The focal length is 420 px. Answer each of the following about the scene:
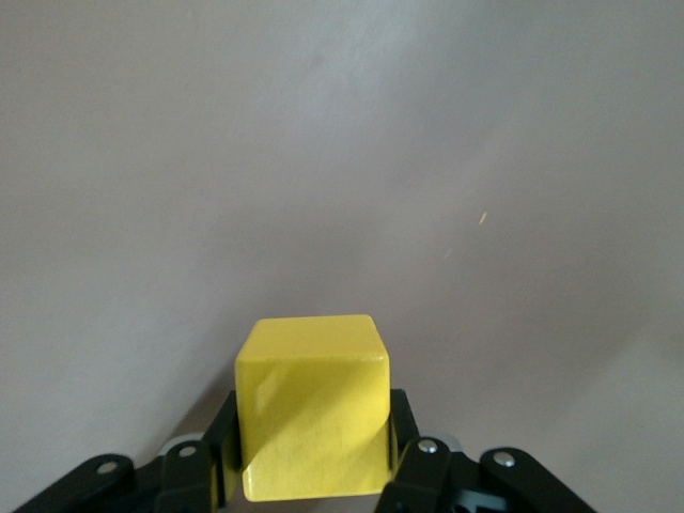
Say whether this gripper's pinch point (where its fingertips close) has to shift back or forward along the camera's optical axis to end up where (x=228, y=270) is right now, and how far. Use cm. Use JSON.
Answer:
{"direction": "forward", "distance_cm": 20.6}

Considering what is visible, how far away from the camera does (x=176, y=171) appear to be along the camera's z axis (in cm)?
34.8

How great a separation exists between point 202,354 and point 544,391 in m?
0.34

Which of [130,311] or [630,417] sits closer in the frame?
[130,311]

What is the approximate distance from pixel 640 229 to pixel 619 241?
0.075 ft

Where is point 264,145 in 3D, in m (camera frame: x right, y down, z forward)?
(-0.068, -0.095, 0.349)

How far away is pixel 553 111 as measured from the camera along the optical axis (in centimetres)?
36.1

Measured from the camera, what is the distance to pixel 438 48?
0.34 metres

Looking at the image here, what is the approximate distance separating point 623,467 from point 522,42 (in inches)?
17.92

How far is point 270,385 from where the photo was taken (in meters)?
0.13

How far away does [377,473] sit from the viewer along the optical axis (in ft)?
0.44

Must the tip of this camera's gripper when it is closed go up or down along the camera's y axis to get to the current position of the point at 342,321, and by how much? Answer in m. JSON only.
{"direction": "up", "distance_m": 0.034}

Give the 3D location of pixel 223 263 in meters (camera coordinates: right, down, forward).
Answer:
(-0.107, 0.005, 0.368)

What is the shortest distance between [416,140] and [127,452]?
1.308 feet

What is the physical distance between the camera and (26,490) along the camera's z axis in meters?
0.40

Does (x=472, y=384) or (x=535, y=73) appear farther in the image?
(x=472, y=384)

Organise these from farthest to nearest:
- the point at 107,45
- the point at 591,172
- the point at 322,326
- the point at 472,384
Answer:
the point at 472,384
the point at 591,172
the point at 107,45
the point at 322,326

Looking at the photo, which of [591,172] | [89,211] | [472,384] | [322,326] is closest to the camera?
[322,326]

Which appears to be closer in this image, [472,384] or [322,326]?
[322,326]

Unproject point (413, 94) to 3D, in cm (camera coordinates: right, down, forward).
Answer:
(5.8, -13.9, 34.9)

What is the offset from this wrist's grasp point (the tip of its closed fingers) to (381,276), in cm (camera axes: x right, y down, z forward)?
(4.4, -4.3, 21.8)

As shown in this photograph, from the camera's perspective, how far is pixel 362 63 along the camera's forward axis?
341mm

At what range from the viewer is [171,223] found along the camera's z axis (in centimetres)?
35.7

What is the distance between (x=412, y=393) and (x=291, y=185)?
0.769ft

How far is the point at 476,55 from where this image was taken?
346mm

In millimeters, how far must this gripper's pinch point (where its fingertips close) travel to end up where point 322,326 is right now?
33

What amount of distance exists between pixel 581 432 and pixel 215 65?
1.661 feet
